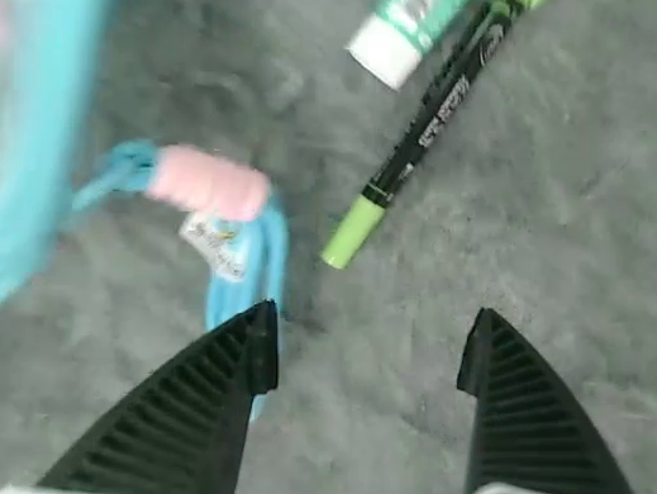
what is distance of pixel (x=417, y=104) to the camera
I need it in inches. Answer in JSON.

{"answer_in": 7.4}

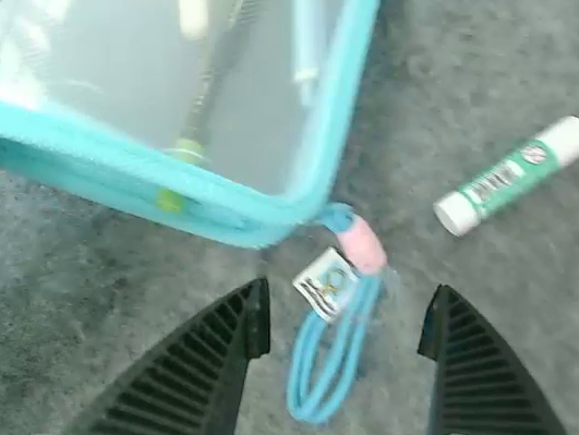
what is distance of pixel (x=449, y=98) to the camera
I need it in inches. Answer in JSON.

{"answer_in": 9.9}

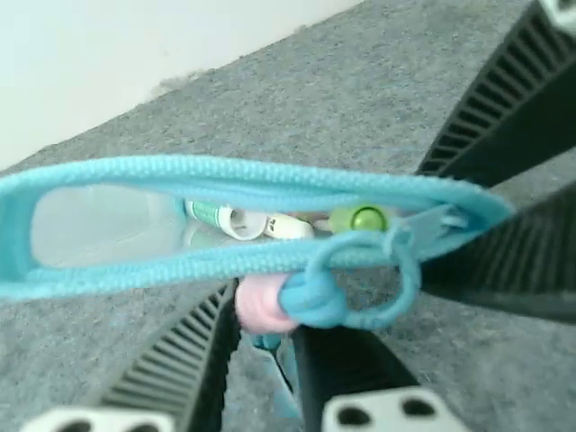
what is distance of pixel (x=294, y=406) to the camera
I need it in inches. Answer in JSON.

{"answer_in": 7.5}

